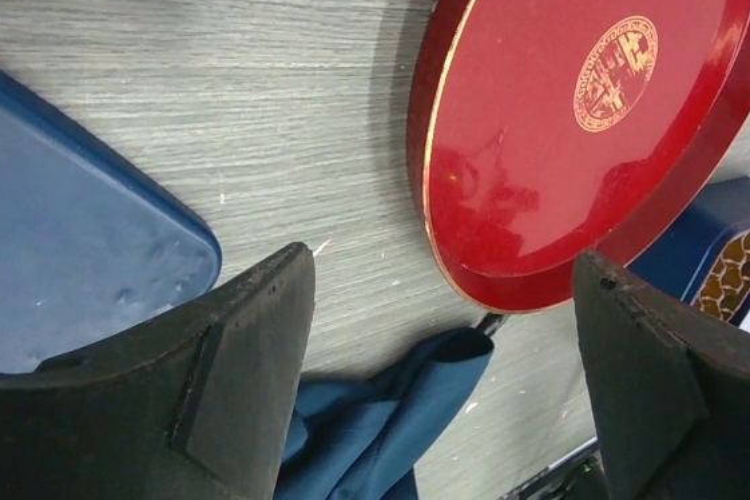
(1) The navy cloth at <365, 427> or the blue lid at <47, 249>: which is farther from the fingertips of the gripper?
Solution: the navy cloth
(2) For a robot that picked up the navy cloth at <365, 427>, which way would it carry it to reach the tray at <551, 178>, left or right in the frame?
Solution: right
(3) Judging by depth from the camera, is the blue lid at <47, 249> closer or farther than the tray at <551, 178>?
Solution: closer
